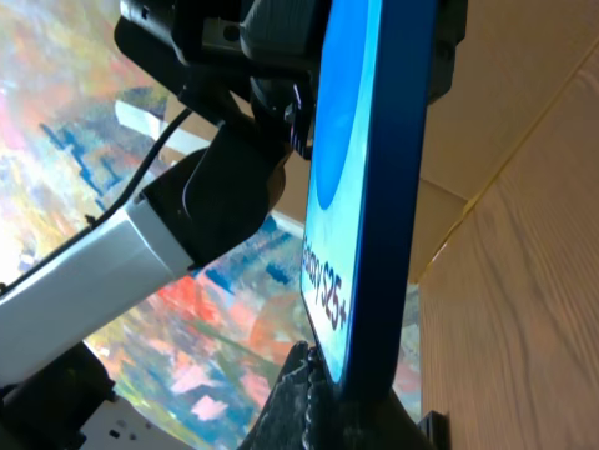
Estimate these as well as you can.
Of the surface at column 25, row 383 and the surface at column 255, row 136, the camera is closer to the surface at column 255, row 136.
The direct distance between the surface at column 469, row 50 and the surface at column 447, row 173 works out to 206 mm.
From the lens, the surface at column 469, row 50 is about 614 mm away.
